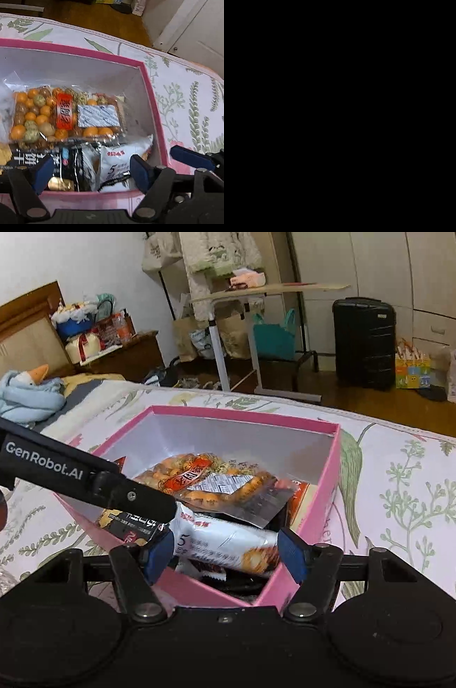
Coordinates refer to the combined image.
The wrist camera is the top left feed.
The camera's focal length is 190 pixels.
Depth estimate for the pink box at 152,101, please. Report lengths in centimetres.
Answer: 27.2 cm
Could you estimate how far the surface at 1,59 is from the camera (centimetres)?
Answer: 25.2 cm
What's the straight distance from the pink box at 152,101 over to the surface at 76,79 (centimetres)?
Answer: 13.6 cm
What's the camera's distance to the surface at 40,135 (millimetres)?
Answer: 184 mm
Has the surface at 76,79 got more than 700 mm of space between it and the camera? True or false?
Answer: False
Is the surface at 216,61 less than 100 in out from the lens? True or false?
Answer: True
